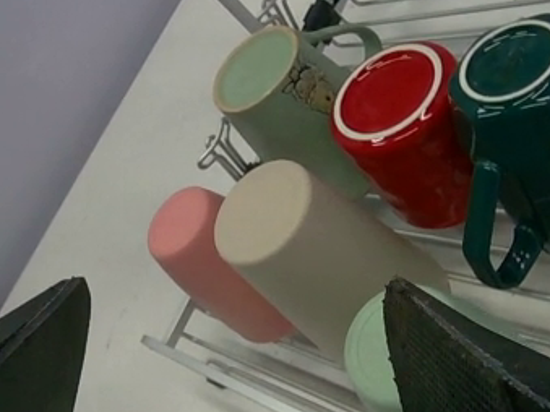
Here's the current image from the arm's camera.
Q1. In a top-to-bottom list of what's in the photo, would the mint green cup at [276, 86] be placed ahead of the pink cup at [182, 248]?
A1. Yes.

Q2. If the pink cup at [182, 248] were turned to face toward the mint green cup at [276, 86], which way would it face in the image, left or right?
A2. Right.

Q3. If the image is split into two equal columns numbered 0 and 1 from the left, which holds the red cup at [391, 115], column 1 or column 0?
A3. Column 1.

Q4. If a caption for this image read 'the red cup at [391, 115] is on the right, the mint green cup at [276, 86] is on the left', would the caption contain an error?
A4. No.

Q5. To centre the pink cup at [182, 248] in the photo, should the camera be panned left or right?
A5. Left.

